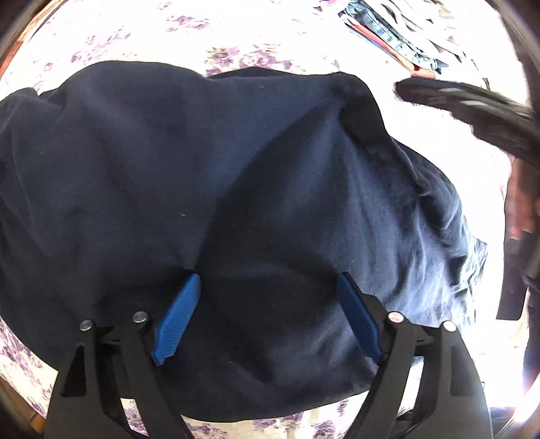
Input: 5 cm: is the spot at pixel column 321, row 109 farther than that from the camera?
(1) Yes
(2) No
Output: 1
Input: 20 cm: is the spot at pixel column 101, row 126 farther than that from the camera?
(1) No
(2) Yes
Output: 1
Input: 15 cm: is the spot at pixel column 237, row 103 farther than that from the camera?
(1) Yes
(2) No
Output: 2
